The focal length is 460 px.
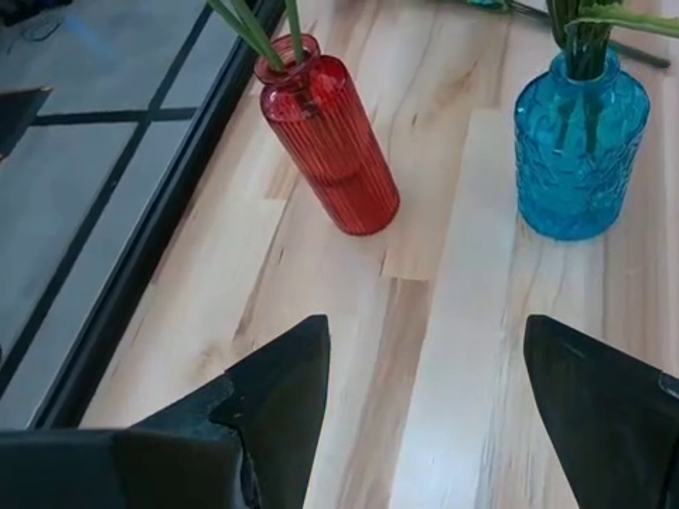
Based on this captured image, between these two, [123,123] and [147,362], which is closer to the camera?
[147,362]

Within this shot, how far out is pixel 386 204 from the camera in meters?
0.315

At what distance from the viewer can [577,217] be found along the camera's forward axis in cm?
24.6

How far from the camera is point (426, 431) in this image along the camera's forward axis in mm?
249

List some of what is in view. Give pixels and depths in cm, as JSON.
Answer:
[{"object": "red vase", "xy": [331, 143], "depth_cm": 25.9}, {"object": "blue vase", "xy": [579, 133], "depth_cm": 20.7}]

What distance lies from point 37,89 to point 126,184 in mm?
1183

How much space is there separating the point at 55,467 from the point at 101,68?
9.505 feet

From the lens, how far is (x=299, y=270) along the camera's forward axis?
33.3cm

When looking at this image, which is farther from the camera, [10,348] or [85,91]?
[85,91]

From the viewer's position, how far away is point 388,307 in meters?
0.294

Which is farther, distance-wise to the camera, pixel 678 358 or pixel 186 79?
pixel 186 79

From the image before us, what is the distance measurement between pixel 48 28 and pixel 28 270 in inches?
73.12

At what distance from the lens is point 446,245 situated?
30.1 cm

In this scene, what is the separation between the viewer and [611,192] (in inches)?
9.14

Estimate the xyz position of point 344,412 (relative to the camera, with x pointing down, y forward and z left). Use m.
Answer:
(0.093, 0.271, -0.004)

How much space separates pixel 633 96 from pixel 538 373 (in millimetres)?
173

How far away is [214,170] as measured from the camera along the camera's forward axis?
1.372ft

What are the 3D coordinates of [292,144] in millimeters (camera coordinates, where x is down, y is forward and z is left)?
(-62, 261, 26)
